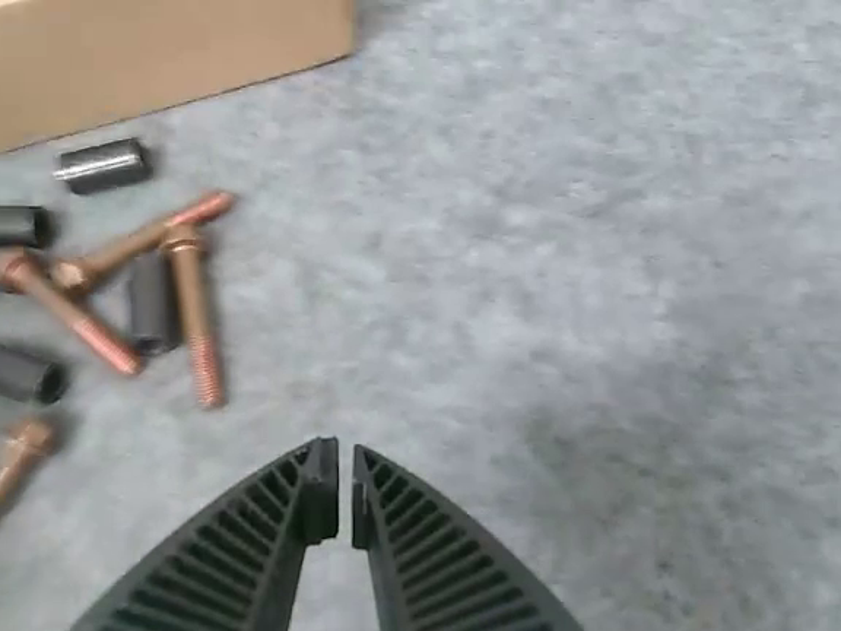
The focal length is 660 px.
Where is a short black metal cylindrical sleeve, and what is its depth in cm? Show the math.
Pixel: (21, 376)
Edges: (7, 396), (22, 351)
Size in the image = sqrt((22 - 7)^2 + (396 - 351)^2) = 47 px
True size ≈ 1.8 cm
Distance from the camera = focal length * true size / size in the image = 660 * 1.8 / 47 = 25.3 cm
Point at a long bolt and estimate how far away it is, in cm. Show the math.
Pixel: (76, 276)
Edges: (55, 283), (229, 207)
Size in the image = sqrt((229 - 55)^2 + (283 - 207)^2) = 190 px
True size ≈ 7.4 cm
Distance from the camera = focal length * true size / size in the image = 660 * 7.4 / 190 = 25.7 cm
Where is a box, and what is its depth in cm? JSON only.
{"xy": [9, 73], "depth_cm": 25.6}
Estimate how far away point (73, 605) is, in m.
0.227
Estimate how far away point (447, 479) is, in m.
0.231
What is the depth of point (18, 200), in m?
0.290
